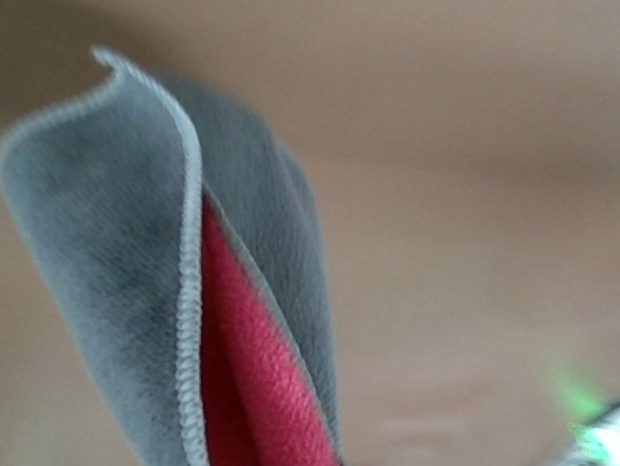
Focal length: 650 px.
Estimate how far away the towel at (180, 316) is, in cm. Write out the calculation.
True size ≈ 10.2 cm
Edge pixels: (87, 363), (321, 247)
Size in pixels = √((321 − 87)² + (363 − 247)²) = 261 px
Distance from the camera = focal length × true size ÷ size in pixels = 650 × 10.2 ÷ 261 = 25.4 cm
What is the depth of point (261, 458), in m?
0.18
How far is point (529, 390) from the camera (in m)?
0.95
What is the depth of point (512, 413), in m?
0.98
